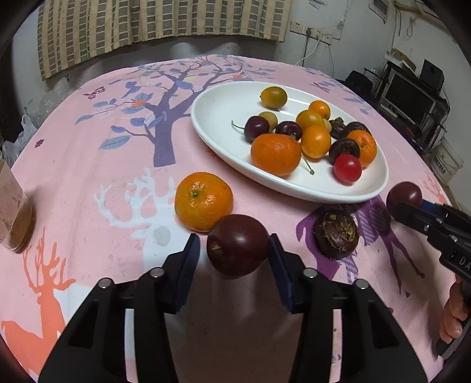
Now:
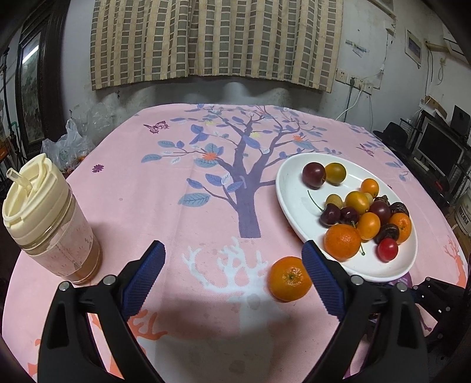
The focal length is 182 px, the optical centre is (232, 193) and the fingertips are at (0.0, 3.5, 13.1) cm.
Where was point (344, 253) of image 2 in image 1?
[274, 163]
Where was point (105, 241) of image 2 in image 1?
[37, 203]
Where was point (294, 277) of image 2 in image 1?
[198, 193]
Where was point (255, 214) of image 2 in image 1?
[171, 141]
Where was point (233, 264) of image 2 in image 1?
[141, 194]
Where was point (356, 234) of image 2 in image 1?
[292, 143]
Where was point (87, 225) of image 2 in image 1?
[15, 185]
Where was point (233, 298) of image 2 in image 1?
[137, 233]
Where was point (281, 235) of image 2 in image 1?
[198, 157]
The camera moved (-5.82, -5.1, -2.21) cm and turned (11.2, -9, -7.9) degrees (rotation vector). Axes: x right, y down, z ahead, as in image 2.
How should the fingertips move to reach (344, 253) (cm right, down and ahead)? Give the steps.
In image 1: (274, 163)
Lens distortion: too large to triangulate
Estimated depth ≈ 15.4 cm
Right of the camera ≈ 11.5 cm
Down from the camera ≈ 6.2 cm
Offset = (right, down, depth) - fingertips = (11.5, 6.2, 15.4) - (0.0, 3.5, 13.1) = (11.5, 2.7, 2.3) cm
Between the fingers? no
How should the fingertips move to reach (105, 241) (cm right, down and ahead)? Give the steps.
In image 1: (37, 203)
Lens distortion: too large to triangulate
Estimated depth ≈ 17.2 cm
Right of the camera ≈ -15.2 cm
Down from the camera ≈ 5.7 cm
Offset = (right, down, depth) - fingertips = (-15.2, 5.7, 17.2) - (0.0, 3.5, 13.1) = (-15.2, 2.2, 4.1) cm
Between the fingers? no
